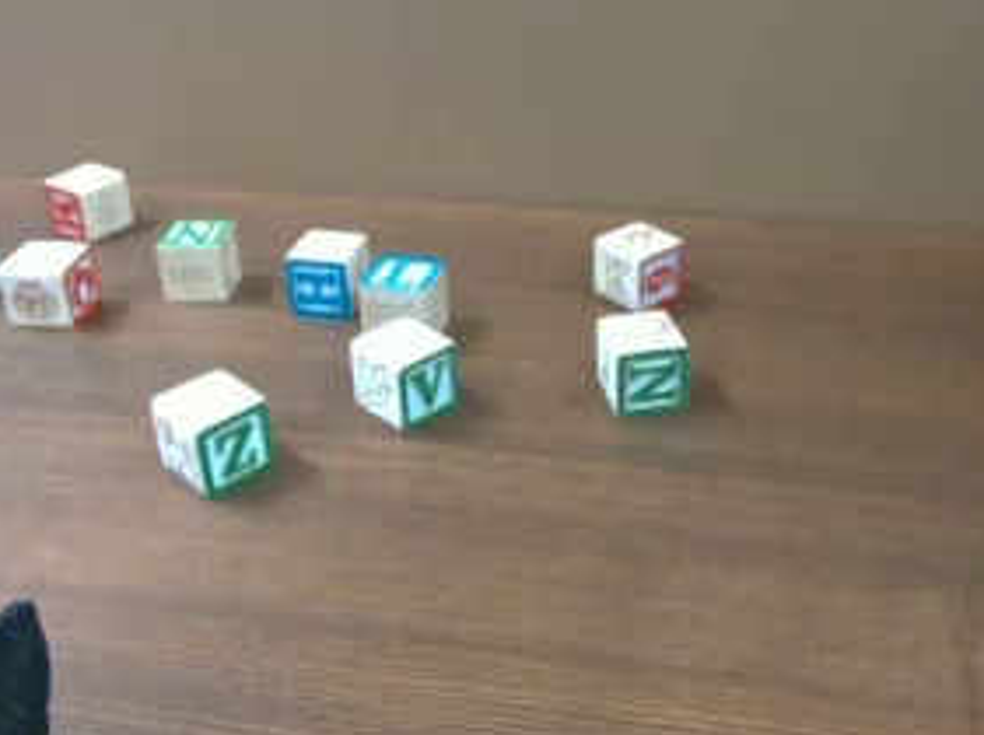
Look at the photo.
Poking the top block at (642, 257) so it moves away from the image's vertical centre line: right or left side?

left

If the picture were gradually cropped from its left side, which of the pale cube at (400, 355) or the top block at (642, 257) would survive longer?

the top block

